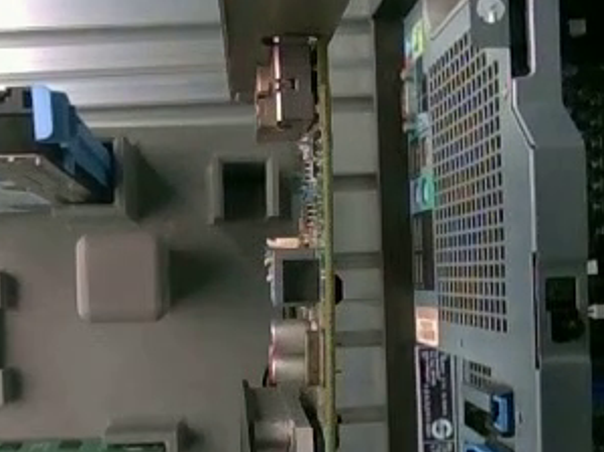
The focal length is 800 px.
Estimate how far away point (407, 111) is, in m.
0.378
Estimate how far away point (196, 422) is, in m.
0.404
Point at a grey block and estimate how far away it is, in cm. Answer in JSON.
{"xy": [120, 259], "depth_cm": 26.0}
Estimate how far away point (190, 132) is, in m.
0.400
